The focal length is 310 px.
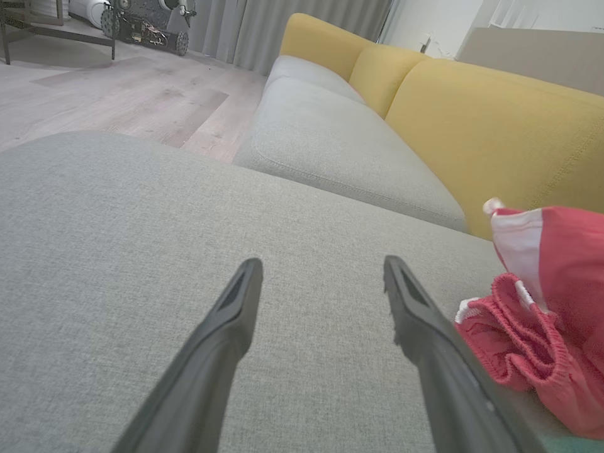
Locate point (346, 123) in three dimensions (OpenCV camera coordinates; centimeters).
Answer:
(13.6, -31.7, 95.0)

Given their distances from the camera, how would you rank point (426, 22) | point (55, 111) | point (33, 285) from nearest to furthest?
1. point (33, 285)
2. point (55, 111)
3. point (426, 22)

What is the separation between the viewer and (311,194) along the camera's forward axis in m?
0.446

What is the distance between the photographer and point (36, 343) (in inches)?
6.74

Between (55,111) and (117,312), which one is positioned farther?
(55,111)

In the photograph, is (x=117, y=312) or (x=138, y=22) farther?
(x=138, y=22)

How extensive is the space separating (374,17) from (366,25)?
4.07 inches

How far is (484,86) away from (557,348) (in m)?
0.942

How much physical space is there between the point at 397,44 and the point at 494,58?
4.806 ft

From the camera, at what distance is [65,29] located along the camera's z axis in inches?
92.30

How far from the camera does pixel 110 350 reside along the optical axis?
17.9 centimetres

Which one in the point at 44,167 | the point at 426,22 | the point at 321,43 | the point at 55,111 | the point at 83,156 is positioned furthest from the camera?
the point at 321,43

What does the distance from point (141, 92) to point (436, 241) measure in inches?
71.09

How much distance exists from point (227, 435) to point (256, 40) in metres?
3.763

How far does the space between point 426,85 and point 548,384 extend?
1.290 m

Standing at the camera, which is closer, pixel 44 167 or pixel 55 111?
pixel 44 167

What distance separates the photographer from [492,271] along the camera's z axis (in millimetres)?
393

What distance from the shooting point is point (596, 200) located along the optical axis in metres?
0.587

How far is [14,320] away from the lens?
0.582 feet

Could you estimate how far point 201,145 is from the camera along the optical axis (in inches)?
53.60

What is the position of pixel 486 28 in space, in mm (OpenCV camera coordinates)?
(909, -983, 1474)

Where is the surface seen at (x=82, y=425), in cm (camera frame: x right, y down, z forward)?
(-10.8, 9.8, 14.8)

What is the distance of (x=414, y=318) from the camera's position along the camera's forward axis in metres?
0.076
